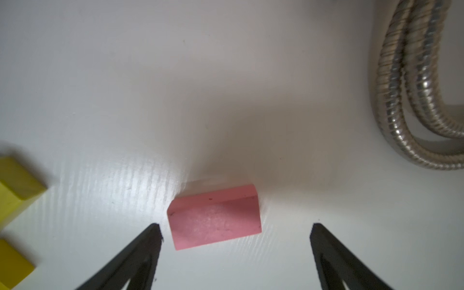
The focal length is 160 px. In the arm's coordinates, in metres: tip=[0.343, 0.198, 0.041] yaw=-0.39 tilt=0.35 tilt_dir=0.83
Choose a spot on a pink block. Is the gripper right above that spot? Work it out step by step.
Pink block: pixel (214, 217)
Where the gripper would land: (230, 222)
Gap right in the image ≈ -0.010 m
Gap up in the image ≈ 0.004 m
Image right, in the arm's axes = (cos(yaw), sin(yaw)) = (cos(-0.39), sin(-0.39)) = (0.925, -0.380)
Image up, in the arm's axes = (-sin(yaw), cos(yaw)) = (0.380, 0.925)
Move = gap right × image right + gap up × image up = -0.010 × (0.925, -0.380) + 0.004 × (0.380, 0.925) = (-0.008, 0.007) m
Goal = tip + move = (0.343, 0.198) + (-0.008, 0.007) = (0.335, 0.205) m
Distance to move = √((-0.008)² + 0.007²) = 0.011 m
Lined up (within 0.02 m)? 0.011 < 0.02, so yes
